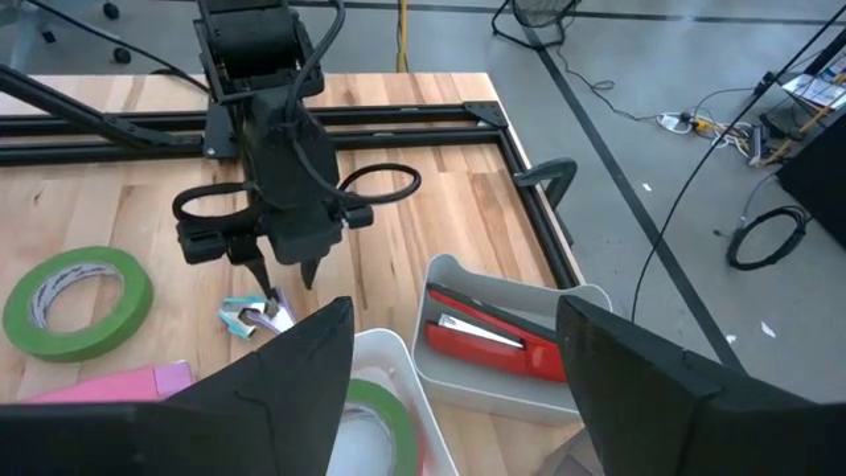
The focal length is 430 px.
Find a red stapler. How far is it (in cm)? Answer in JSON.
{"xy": [477, 332], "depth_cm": 44.5}
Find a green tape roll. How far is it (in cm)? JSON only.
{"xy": [74, 345], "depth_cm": 40.0}
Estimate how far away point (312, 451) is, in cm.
7.5
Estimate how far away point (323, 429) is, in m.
0.08
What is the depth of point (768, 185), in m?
2.05
